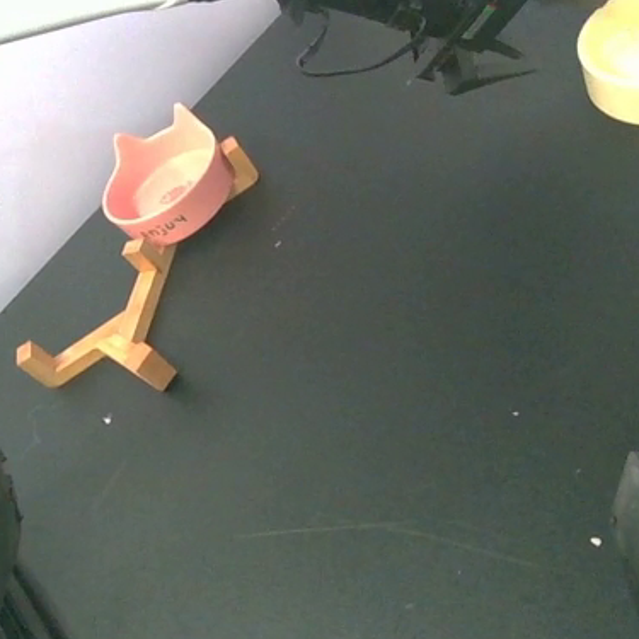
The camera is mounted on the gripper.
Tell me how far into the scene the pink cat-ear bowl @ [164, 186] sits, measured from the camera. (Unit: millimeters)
664
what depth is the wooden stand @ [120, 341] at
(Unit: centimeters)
55.8
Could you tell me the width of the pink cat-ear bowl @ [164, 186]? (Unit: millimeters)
129
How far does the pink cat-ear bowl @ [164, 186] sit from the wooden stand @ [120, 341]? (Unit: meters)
0.177
